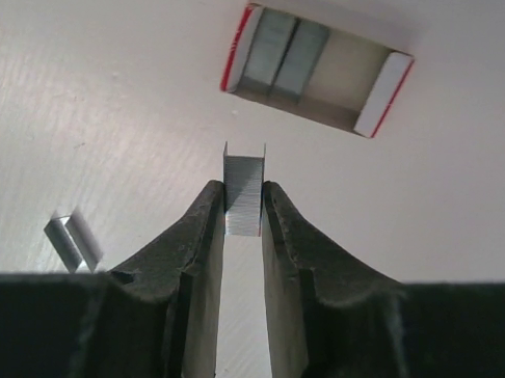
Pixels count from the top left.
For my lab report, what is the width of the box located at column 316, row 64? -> Somewhere near 4.6 cm.
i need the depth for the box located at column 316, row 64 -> Close to 17.9 cm.
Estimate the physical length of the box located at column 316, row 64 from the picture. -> About 6.8 cm.
